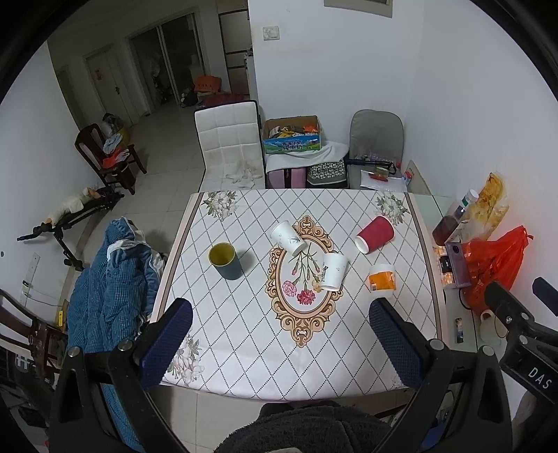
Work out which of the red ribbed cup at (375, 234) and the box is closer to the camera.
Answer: The red ribbed cup.
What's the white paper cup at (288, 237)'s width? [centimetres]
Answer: 5.9 centimeters.
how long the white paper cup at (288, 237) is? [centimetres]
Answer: 9.9 centimeters.
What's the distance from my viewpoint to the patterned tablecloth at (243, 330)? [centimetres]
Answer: 50.7 centimeters.
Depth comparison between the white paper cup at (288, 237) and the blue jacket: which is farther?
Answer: The blue jacket.
